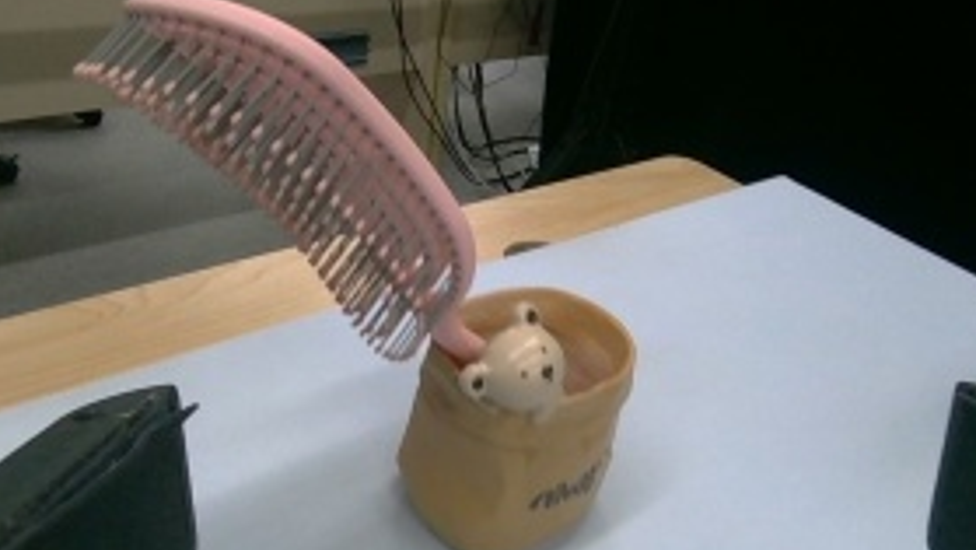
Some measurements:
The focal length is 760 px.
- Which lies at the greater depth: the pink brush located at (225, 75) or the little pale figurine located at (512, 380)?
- The little pale figurine
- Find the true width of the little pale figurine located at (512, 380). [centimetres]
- Roughly 2.7 cm
